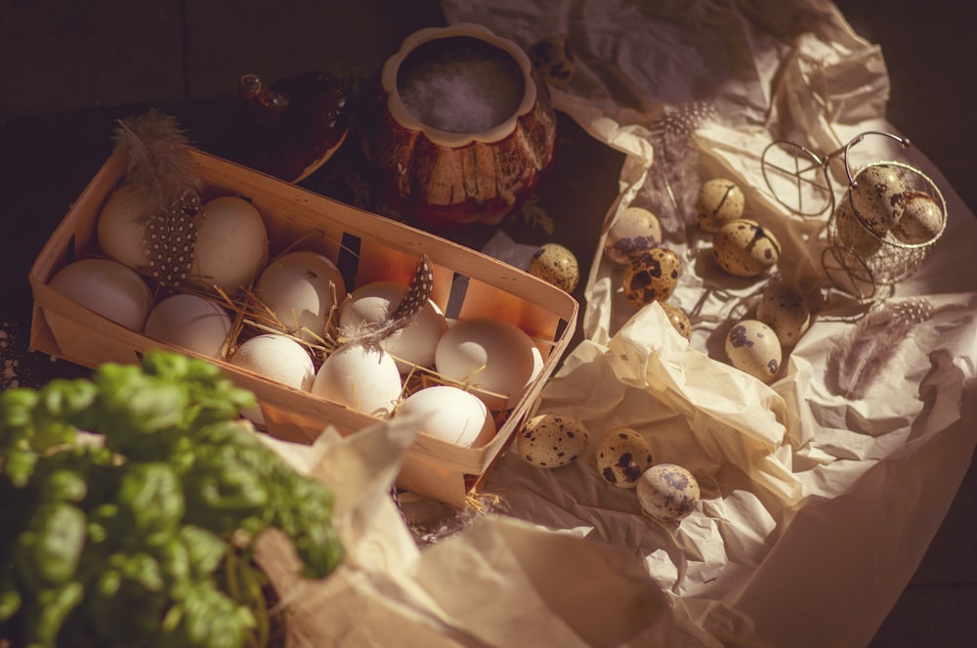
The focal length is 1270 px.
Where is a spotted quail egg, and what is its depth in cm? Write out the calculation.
Pixel: (784, 311)
Opposite edges: (771, 280), (796, 341)
Size in pixels = √((796 − 771)² + (341 − 280)²) = 66 px
Actual size ≈ 3.7 cm
Distance from the camera = focal length × actual size / size in pixels = 1270 × 3.7 / 66 = 71.2 cm
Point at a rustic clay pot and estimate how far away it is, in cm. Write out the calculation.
Pixel: (459, 143)
Opposite edges: (446, 225), (471, 25)
Size in pixels = √((471 − 446)² + (225 − 25)²) = 202 px
Actual size ≈ 11.0 cm
Distance from the camera = focal length × actual size / size in pixels = 1270 × 11.0 / 202 = 69.2 cm
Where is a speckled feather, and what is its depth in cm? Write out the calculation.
Pixel: (161, 192)
Opposite edges: (148, 111), (177, 285)
Size in pixels = √((177 − 148)² + (285 − 111)²) = 176 px
Actual size ≈ 8.6 cm
Distance from the camera = focal length × actual size / size in pixels = 1270 × 8.6 / 176 = 62.1 cm
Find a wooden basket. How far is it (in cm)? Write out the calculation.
Pixel: (369, 264)
Opposite edges: (41, 252), (557, 358)
Size in pixels = √((557 − 41)² + (358 − 252)²) = 527 px
Actual size ≈ 26.3 cm
Distance from the camera = focal length × actual size / size in pixels = 1270 × 26.3 / 527 = 63.4 cm
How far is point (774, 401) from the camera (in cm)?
67.3
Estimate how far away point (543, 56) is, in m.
0.765
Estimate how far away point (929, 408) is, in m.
0.682
